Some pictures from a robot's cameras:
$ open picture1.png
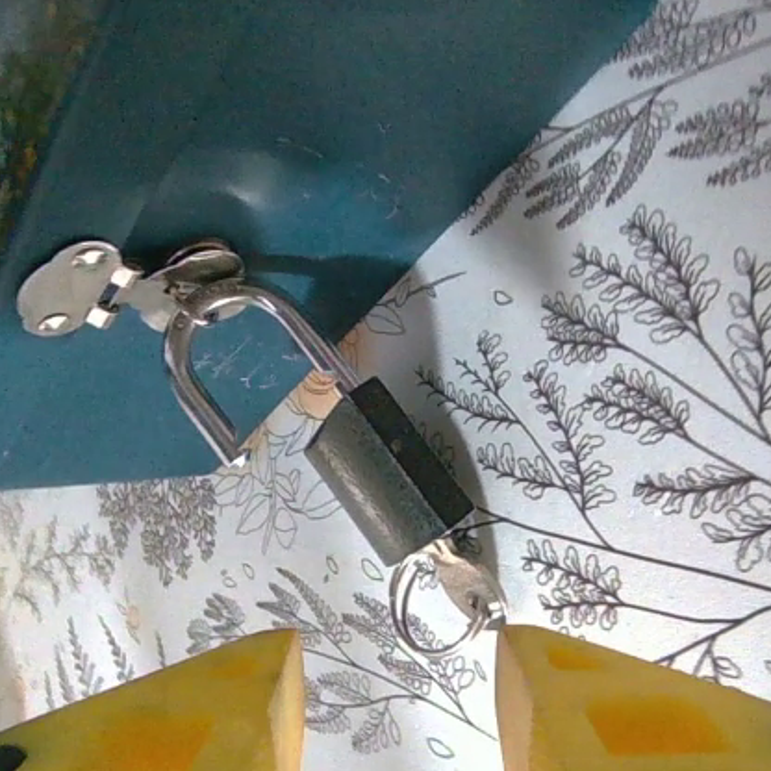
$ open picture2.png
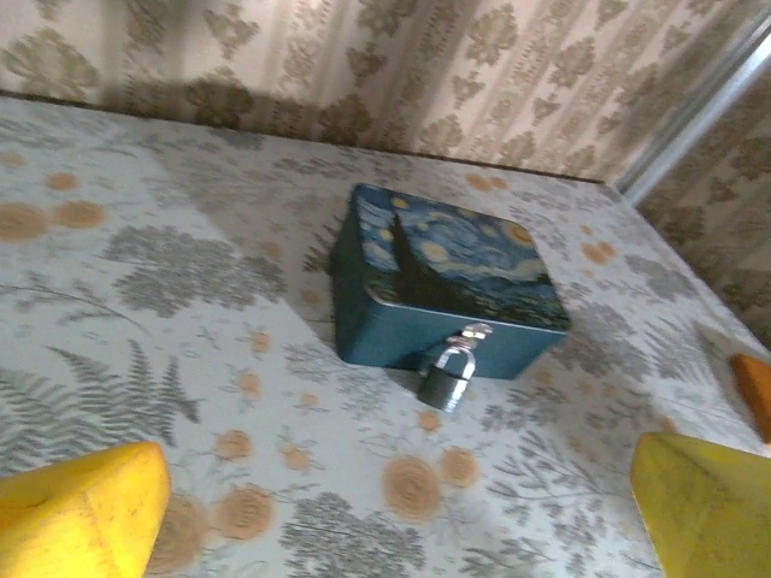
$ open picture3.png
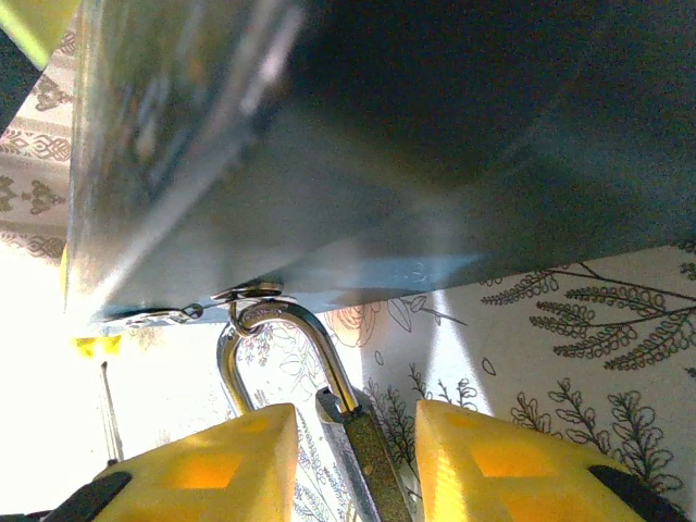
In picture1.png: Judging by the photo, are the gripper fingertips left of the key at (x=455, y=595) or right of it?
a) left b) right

a

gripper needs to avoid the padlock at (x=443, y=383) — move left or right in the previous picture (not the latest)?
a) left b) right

a

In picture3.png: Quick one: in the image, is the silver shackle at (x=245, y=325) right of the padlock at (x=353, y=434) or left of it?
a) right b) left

b

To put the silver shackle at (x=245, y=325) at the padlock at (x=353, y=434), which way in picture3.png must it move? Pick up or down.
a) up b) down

b

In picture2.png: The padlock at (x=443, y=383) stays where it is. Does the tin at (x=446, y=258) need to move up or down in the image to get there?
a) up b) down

b

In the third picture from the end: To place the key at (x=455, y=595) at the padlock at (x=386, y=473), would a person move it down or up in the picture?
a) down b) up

b

